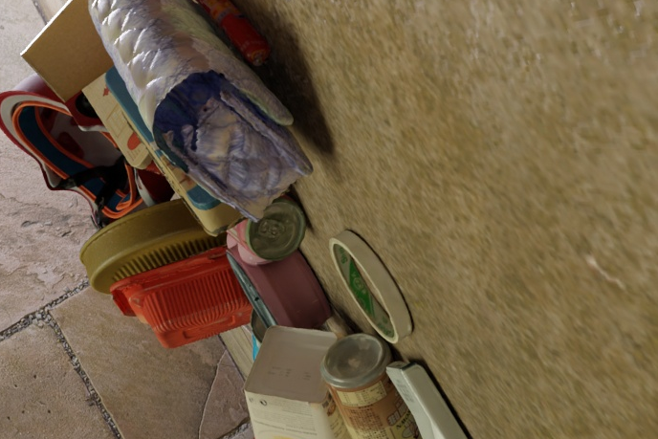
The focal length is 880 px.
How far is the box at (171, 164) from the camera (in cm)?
73.0
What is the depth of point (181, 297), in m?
0.97
